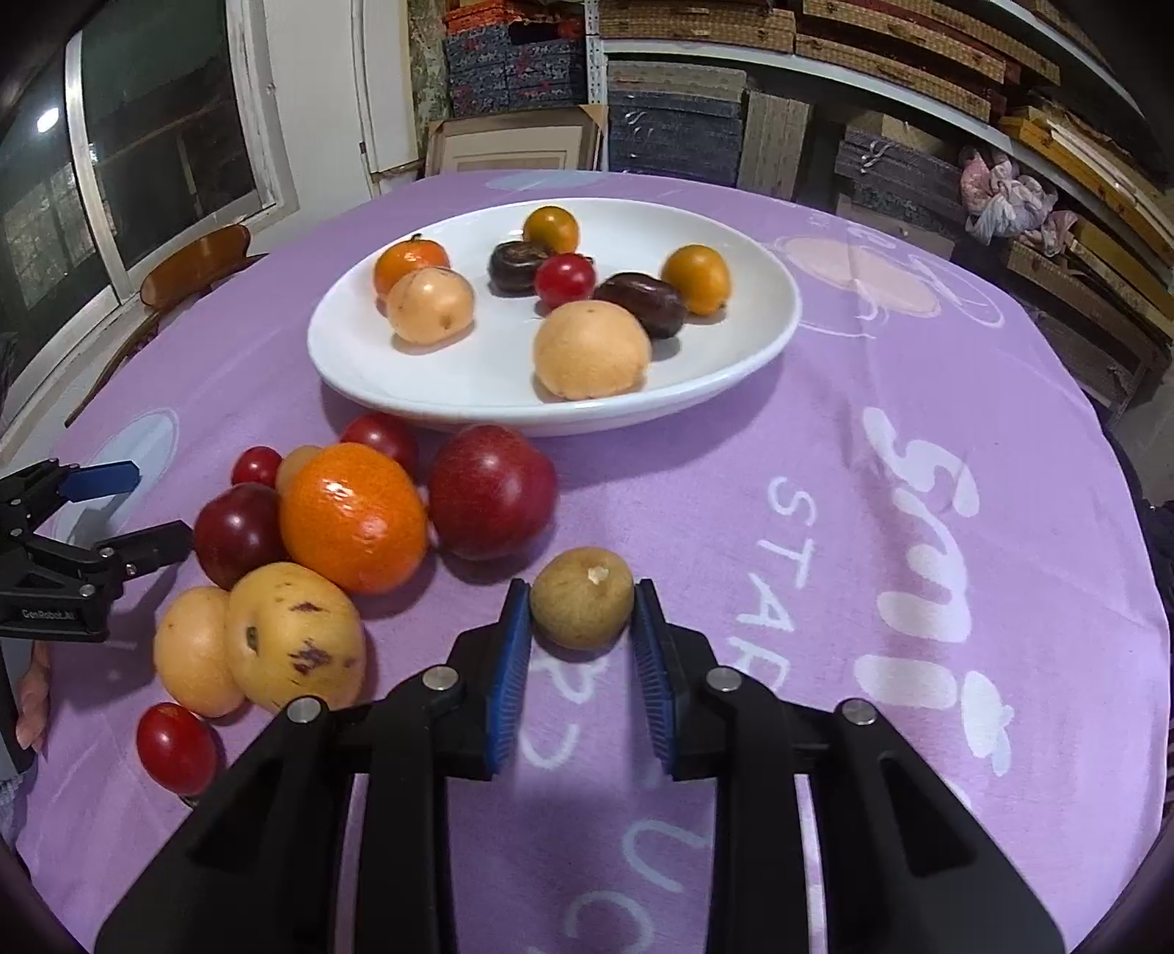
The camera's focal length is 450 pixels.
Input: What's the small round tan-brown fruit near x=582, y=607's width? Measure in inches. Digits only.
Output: 1.1
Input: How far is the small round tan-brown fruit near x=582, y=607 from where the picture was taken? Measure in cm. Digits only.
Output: 11.0
